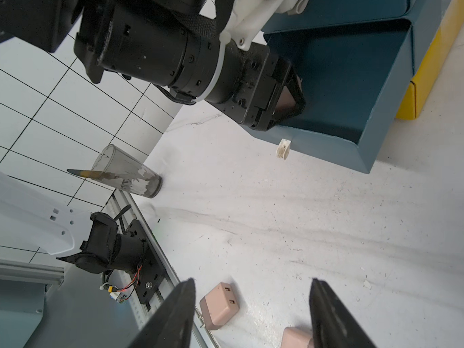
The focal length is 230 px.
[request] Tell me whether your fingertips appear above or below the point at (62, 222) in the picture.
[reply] Below.
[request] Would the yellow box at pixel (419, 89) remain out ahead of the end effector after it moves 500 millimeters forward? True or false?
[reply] False.
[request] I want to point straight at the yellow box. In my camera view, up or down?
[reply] up
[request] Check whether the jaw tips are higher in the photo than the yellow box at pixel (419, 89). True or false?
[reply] False.
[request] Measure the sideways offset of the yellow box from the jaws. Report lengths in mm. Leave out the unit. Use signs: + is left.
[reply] -198
